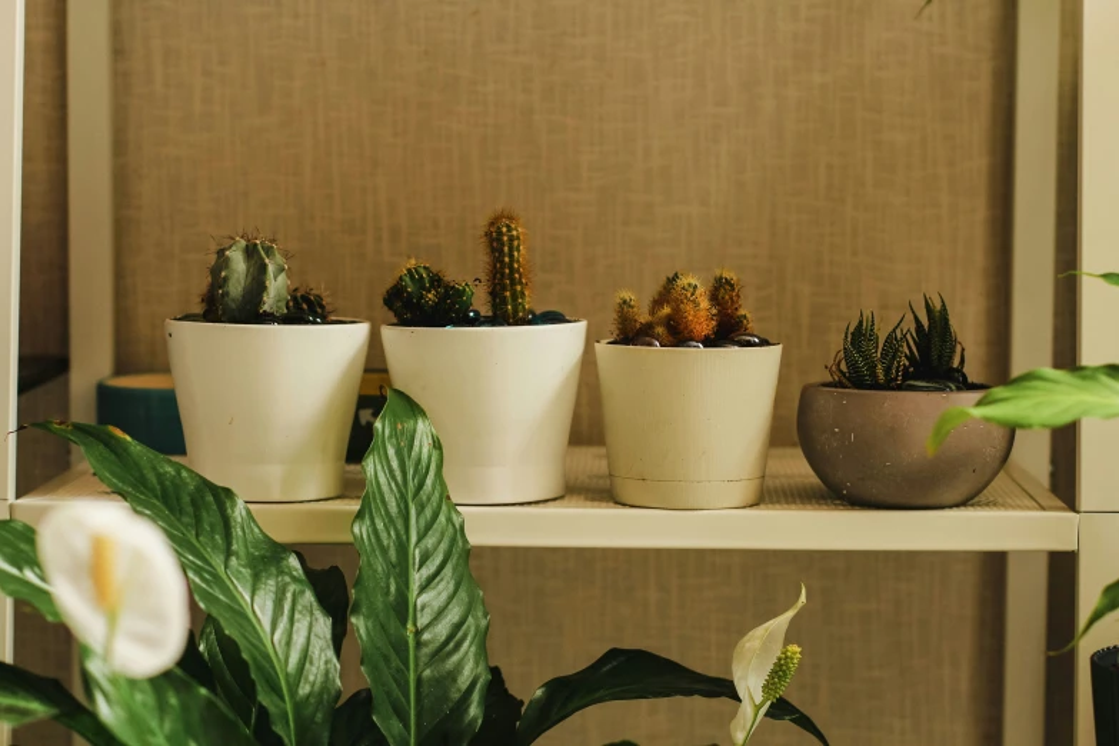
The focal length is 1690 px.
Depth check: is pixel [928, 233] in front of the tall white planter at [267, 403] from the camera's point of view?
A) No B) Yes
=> A)
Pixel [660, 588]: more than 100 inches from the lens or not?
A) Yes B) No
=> B)
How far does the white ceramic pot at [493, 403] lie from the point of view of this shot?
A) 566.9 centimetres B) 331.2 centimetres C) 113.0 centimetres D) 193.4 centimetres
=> C)
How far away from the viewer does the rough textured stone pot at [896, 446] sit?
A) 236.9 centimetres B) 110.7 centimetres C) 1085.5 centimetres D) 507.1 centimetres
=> B)
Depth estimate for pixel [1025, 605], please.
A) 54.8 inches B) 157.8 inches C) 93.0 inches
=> A)
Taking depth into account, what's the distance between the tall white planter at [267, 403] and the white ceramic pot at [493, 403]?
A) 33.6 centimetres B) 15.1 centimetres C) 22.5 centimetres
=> B)
